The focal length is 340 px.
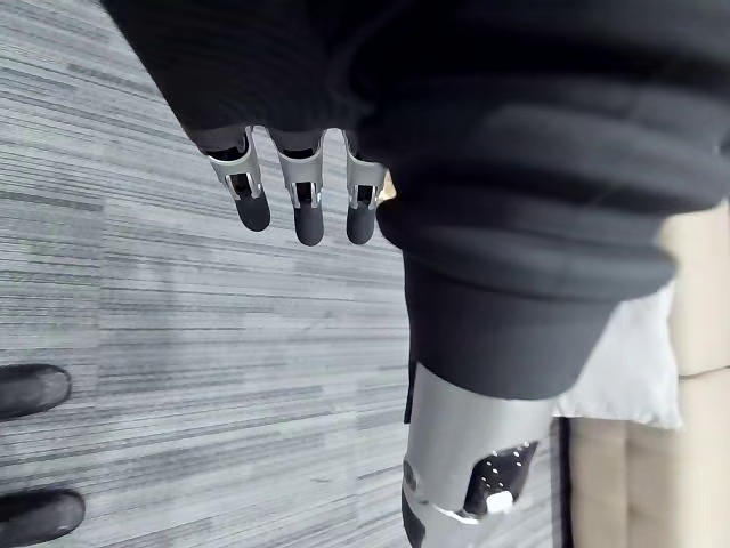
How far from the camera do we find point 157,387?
516 millimetres

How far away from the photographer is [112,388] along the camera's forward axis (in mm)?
486

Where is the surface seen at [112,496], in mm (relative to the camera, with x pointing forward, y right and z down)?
(481, -365, 295)

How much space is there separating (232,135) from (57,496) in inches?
23.40

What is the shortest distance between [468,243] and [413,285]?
1.6cm

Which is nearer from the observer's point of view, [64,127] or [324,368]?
[64,127]

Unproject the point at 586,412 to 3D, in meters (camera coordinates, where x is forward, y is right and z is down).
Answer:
(1.079, 0.663, 0.400)

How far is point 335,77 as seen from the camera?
6.5 cm

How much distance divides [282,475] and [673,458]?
111.7cm

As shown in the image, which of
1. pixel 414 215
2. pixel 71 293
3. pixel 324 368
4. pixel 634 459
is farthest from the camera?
pixel 634 459

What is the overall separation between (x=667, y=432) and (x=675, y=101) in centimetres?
135.4

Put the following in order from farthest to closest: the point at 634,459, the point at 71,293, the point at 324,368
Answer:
the point at 634,459, the point at 324,368, the point at 71,293

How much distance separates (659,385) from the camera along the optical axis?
0.938 metres

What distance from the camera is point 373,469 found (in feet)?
2.364

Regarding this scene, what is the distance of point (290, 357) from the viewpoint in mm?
626

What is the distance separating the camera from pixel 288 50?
0.204 ft

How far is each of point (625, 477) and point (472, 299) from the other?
57.18 inches

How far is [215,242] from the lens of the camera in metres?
0.562

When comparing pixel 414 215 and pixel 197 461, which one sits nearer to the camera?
pixel 414 215

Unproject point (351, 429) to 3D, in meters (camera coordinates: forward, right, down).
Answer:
(0.694, -0.045, 0.292)

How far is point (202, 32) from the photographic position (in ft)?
0.203

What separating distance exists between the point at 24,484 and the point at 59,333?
193 millimetres

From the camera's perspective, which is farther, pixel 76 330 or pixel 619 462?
pixel 619 462
